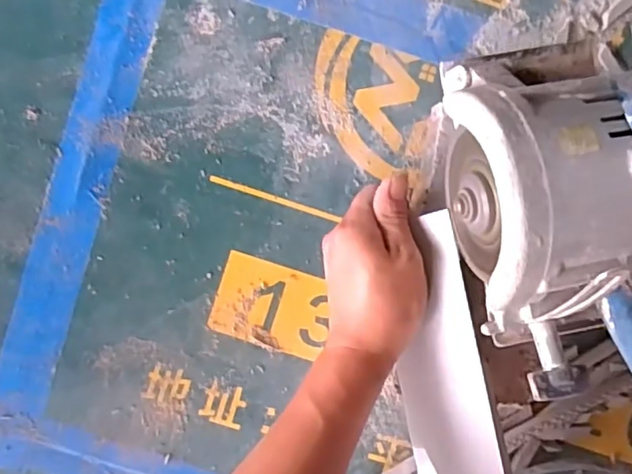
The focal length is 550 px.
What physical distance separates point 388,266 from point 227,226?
0.485 ft

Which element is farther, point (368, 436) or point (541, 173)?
point (368, 436)

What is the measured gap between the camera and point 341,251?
0.369m

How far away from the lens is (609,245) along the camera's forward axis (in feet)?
0.897

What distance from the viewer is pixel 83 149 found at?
427mm

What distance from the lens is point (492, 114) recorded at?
0.897ft

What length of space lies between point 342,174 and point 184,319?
6.72 inches

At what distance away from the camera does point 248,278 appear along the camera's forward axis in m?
0.441

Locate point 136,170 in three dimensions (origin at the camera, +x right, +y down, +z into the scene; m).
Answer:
(-0.143, -0.052, 0.433)

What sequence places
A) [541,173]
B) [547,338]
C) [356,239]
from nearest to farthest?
1. [541,173]
2. [547,338]
3. [356,239]

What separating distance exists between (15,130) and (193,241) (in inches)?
6.43

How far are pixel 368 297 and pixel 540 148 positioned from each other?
138 millimetres

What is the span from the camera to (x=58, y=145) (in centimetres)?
42.6

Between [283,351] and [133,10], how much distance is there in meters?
0.292

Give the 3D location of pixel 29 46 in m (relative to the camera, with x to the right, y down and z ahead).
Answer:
(-0.223, -0.148, 0.421)

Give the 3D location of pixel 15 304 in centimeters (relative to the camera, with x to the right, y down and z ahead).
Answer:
(-23.9, 5.4, 42.5)

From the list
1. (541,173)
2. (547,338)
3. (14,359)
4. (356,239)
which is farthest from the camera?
(14,359)

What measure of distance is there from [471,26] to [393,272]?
22.2 centimetres

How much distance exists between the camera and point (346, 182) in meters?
0.444

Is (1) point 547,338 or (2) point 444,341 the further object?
(2) point 444,341

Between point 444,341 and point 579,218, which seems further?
point 444,341

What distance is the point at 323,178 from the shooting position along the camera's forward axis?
44.4 cm

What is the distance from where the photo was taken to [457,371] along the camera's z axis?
14.32 inches
